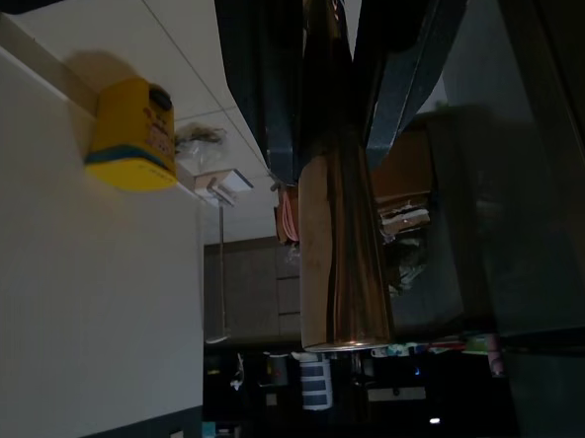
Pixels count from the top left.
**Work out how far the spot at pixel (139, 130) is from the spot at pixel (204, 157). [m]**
I get 0.306 m.

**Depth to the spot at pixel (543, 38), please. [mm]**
Approximately 559 mm.

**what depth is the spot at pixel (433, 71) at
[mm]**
It's 69 mm away.

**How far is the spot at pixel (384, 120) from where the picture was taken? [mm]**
That's 72 mm.

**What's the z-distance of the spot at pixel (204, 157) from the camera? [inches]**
Roughly 48.8 in from the viewpoint.

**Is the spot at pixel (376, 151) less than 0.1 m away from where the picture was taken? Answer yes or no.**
yes

